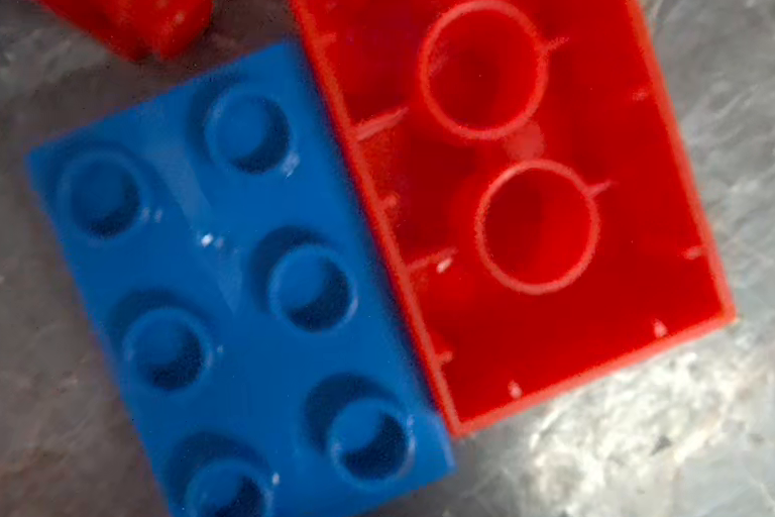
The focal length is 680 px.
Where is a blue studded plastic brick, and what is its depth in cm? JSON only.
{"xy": [201, 201], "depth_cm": 7.1}
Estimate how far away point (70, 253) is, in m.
0.072
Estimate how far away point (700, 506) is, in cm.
9.7
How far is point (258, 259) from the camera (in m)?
0.071
